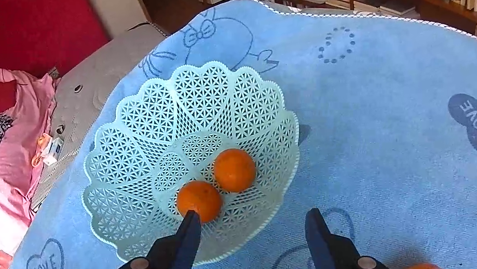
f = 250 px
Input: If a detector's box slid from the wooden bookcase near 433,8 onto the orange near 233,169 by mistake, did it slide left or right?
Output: Left.
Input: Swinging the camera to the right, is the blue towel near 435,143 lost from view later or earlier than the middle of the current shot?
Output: Later.
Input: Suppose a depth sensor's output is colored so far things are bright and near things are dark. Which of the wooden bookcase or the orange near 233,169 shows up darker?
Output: The orange.
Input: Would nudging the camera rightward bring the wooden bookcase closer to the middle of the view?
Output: Yes.
